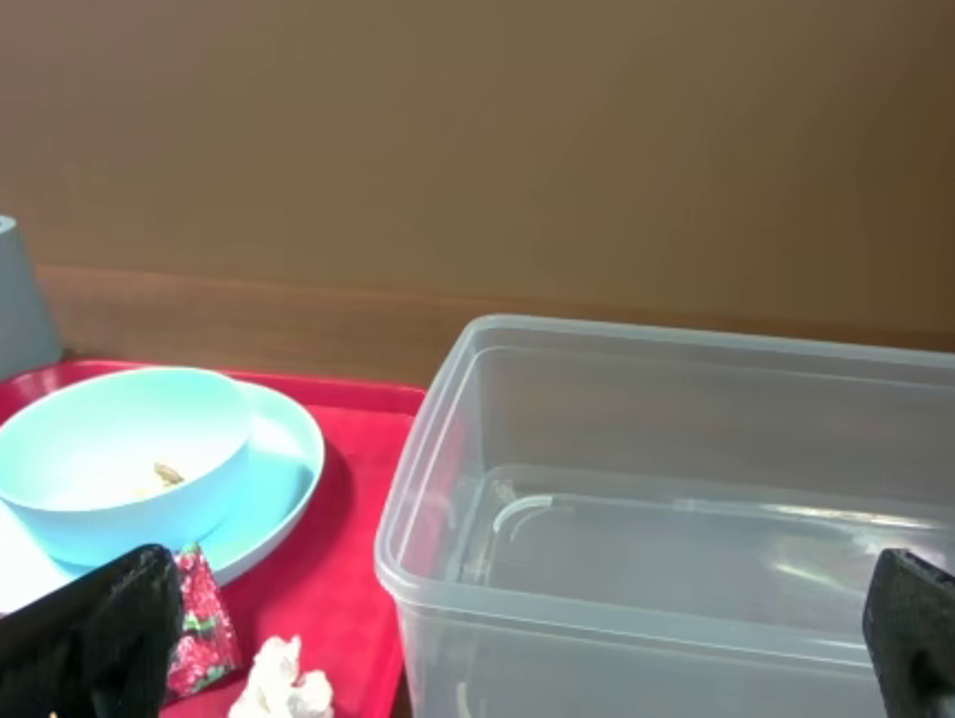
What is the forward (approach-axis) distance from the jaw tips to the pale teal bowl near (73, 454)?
0.247 meters
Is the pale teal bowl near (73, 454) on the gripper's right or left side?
left
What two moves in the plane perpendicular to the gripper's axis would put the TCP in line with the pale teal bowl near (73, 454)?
0.247 meters to the left, then 0.156 meters down
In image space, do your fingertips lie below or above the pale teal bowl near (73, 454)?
below
